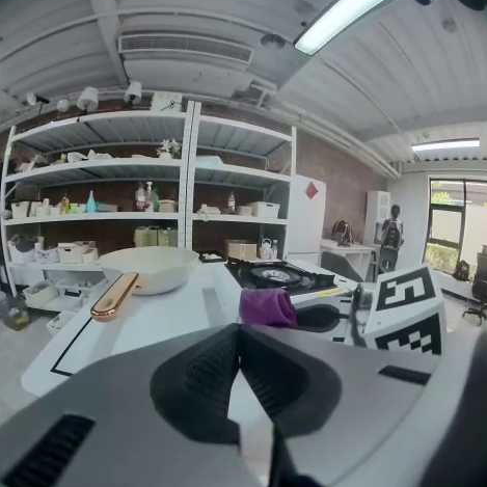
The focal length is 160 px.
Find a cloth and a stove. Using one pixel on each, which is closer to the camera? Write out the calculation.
Cloth: at (263, 306), depth ≈ 18.7 cm
Stove: at (283, 275), depth ≈ 38.1 cm
Compare the depths: 18.7 < 38.1
Answer: cloth
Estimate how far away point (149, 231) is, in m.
1.157
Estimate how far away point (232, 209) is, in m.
1.429
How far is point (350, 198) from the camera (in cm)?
264.3
